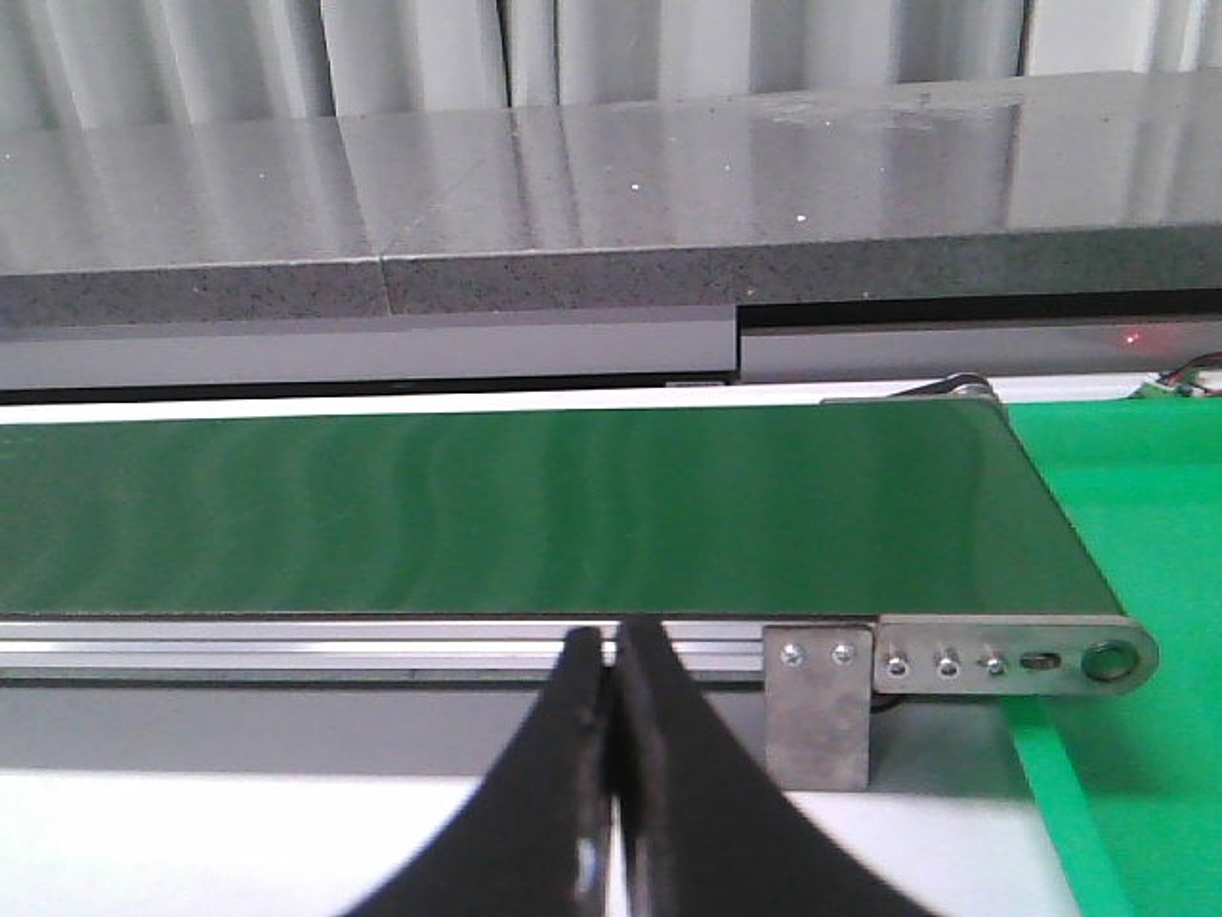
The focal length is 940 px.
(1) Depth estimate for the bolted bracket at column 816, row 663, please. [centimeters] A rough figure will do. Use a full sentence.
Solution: The estimated depth of the bolted bracket at column 816, row 663 from the camera is 30 cm.
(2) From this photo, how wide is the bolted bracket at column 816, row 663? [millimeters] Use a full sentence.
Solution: The real width of the bolted bracket at column 816, row 663 is roughly 33 mm.
